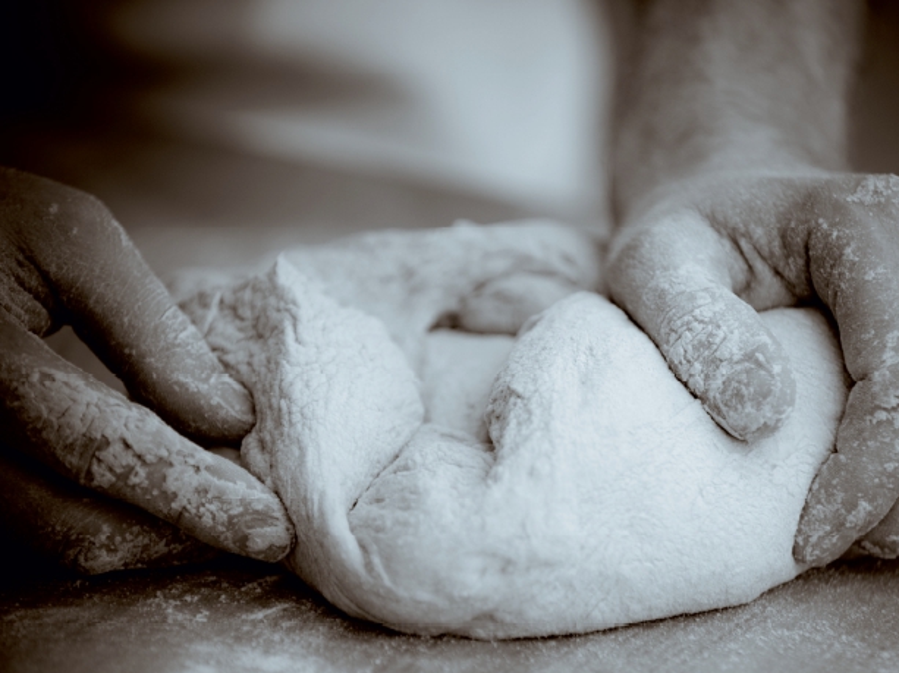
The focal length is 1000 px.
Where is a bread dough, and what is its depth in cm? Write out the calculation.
Location: (506, 434)
Endpoints: (184, 305), (794, 522)
Size in pixels = √((794 − 184)² + (522 − 305)²) = 647 px
True size ≈ 14.5 cm
Depth = focal length × true size ÷ size in pixels = 1000 × 14.5 ÷ 647 = 22.4 cm
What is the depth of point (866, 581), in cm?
24.6
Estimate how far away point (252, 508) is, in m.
0.217
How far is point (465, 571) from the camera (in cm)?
20.6
